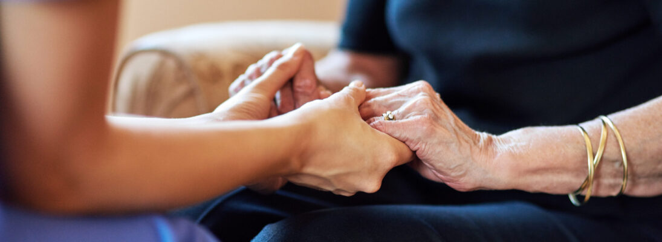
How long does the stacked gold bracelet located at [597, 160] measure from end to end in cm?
The true length of the stacked gold bracelet located at [597, 160], not its pixel size, is 6.4cm.
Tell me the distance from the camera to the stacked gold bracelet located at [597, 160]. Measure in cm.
In camera coordinates, the stacked gold bracelet located at [597, 160] has a depth of 54.6cm.
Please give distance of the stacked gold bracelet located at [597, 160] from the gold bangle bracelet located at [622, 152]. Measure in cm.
The distance of the stacked gold bracelet located at [597, 160] from the gold bangle bracelet located at [622, 152] is about 1.8cm.
